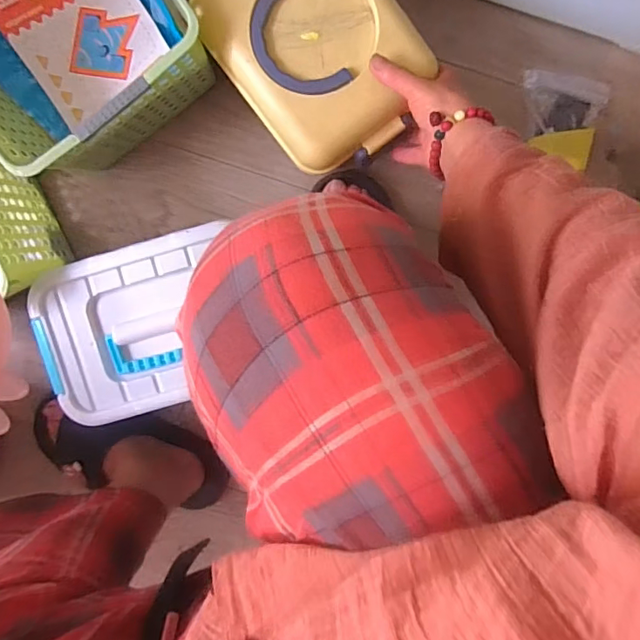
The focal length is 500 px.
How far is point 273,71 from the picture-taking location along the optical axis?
42.5 cm

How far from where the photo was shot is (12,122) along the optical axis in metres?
0.465

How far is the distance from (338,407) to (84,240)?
1.657ft

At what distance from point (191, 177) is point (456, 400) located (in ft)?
1.571

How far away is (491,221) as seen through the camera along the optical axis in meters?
0.304

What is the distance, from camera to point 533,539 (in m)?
0.163

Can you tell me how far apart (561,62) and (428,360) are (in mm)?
534

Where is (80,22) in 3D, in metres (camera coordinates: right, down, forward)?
(-0.256, -0.319, 0.488)

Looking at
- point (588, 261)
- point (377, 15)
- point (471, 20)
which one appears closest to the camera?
point (588, 261)

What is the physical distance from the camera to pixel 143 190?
0.593m

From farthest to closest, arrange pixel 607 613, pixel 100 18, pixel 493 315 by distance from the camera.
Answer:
pixel 100 18, pixel 493 315, pixel 607 613

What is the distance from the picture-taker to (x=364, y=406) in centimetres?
21.1

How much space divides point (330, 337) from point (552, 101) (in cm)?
51.5

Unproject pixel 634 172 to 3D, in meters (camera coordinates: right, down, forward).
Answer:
(0.388, -0.187, 0.622)

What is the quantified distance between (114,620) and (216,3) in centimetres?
49.1

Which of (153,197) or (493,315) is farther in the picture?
(153,197)

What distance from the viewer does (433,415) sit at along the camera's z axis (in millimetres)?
218

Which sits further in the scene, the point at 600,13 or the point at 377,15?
the point at 600,13

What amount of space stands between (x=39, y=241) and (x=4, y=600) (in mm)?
340

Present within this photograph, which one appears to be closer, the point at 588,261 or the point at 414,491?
the point at 414,491

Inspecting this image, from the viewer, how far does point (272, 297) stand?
0.202 meters

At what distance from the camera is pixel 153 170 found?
23.20 inches

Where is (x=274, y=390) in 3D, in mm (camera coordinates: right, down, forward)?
(-19, 27, 212)
